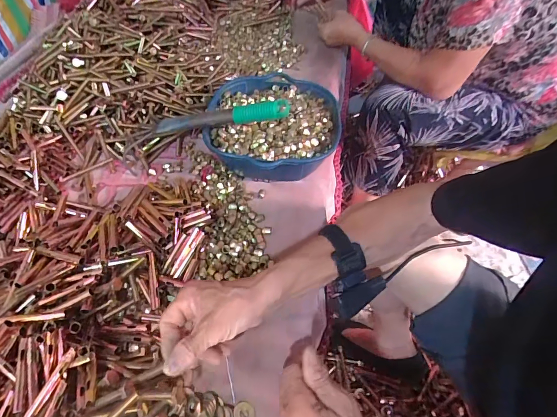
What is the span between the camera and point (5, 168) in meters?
0.558

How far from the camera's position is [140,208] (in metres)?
0.514

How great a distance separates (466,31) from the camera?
67.1cm

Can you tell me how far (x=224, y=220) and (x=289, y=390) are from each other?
0.886 ft

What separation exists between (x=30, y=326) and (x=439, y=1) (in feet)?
3.175

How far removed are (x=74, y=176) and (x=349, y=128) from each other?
0.828m

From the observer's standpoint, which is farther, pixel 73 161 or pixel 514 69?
pixel 514 69

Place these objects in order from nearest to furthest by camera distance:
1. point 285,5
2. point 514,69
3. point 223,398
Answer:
point 223,398 < point 514,69 < point 285,5

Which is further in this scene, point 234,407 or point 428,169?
point 428,169

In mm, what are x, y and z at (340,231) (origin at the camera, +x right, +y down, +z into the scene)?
(71, 27, 414)

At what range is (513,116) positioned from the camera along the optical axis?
0.822 m

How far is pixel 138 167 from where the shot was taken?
63.3 centimetres

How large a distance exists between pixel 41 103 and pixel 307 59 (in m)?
0.634

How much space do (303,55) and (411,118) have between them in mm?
318

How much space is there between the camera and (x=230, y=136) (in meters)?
0.575

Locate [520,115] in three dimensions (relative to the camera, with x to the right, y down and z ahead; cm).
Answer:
(54.0, -20.9, 82.7)

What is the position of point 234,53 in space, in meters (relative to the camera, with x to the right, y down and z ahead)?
(-0.115, -0.396, 0.868)

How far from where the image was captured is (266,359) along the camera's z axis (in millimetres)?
427

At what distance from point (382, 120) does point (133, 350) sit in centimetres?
65.3

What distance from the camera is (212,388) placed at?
0.411 meters

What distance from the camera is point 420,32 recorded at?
2.872 feet

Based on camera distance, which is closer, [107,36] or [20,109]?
[20,109]

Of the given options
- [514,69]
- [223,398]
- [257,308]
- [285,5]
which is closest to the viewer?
[257,308]
